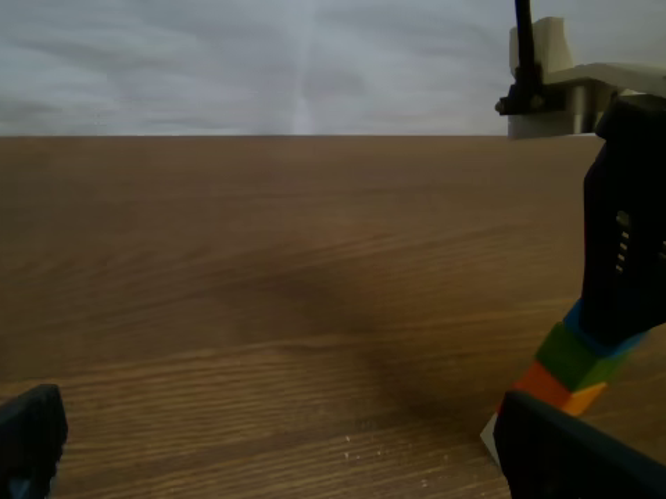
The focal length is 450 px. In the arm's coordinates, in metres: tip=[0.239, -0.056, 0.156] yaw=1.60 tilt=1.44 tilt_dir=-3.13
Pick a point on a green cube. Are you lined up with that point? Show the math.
Green cube: at (572, 362)
Where the gripper would land if it went straight down: below the picture
Offset right in the picture ≈ 0.159 m
Offset up in the picture ≈ 0.109 m
Picture right, in the arm's axes = (cos(yaw), sin(yaw)) = (cos(1.60), sin(1.60)) = (-0.029, 1.000)
Picture up, in the arm's axes = (-sin(yaw), cos(yaw)) = (-1.000, -0.029)
Move = offset right * picture right + offset up * picture up = 0.159 * (-0.029, 1.000) + 0.109 * (-1.000, -0.029) = (-0.114, 0.156) m
New position = tip + move = (0.239, -0.056) + (-0.114, 0.156) = (0.125, 0.100) m
Length of the move = sqrt((-0.114)^2 + 0.156^2) = 0.193 m
Lined up (within 0.02 m)? 0.193 >= 0.02, so no
